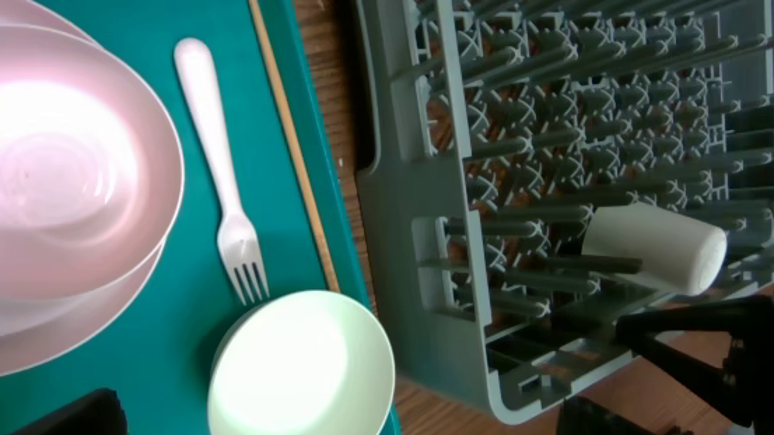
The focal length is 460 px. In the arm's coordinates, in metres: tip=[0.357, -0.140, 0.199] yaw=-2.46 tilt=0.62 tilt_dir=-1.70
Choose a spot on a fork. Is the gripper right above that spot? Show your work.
Fork: pixel (235, 237)
Going straight down, the gripper lands at: (186, 294)
Error right in the picture ≈ 0.028 m
Error up in the picture ≈ 0.035 m
Picture right, in the arm's axes = (cos(yaw), sin(yaw)) = (cos(-2.46), sin(-2.46)) = (-0.777, -0.630)
Picture up, in the arm's axes = (-sin(yaw), cos(yaw)) = (0.630, -0.777)
Move = error right × picture right + error up × picture up = 0.028 × (-0.777, -0.630) + 0.035 × (0.630, -0.777) = (0.000, -0.045) m
New position = tip + move = (0.357, -0.140) + (0.000, -0.045) = (0.357, -0.185) m
Length of the move = √(0.000² + (-0.045)²) = 0.045 m
Lined up (within 0.02 m)? 0.045 ≥ 0.02, so no
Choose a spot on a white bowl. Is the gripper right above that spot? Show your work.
White bowl: pixel (304, 376)
Going straight down, the gripper lands at: (186, 294)
Error right in the picture ≈ 0.076 m
Error up in the picture ≈ -0.060 m
Picture right, in the arm's axes = (cos(yaw), sin(yaw)) = (cos(-2.46), sin(-2.46)) = (-0.777, -0.630)
Picture up, in the arm's axes = (-sin(yaw), cos(yaw)) = (0.630, -0.777)
Move = error right × picture right + error up × picture up = 0.076 × (-0.777, -0.630) + (-0.060) × (0.630, -0.777) = (-0.097, -0.001) m
New position = tip + move = (0.357, -0.140) + (-0.097, -0.001) = (0.260, -0.141) m
Length of the move = √((-0.097)² + (-0.001)²) = 0.097 m
Lined up (within 0.02 m)? 0.097 ≥ 0.02, so no
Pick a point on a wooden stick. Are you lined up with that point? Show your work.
Wooden stick: pixel (319, 242)
Going straight down, the gripper lands at: (186, 294)
Error right in the picture ≈ 0.086 m
Error up in the picture ≈ 0.032 m
Picture right, in the arm's axes = (cos(yaw), sin(yaw)) = (cos(-2.46), sin(-2.46)) = (-0.777, -0.630)
Picture up, in the arm's axes = (-sin(yaw), cos(yaw)) = (0.630, -0.777)
Move = error right × picture right + error up × picture up = 0.086 × (-0.777, -0.630) + 0.032 × (0.630, -0.777) = (-0.047, -0.079) m
New position = tip + move = (0.357, -0.140) + (-0.047, -0.079) = (0.310, -0.219) m
Length of the move = √((-0.047)² + (-0.079)²) = 0.092 m
Lined up (within 0.02 m)? 0.092 ≥ 0.02, so no
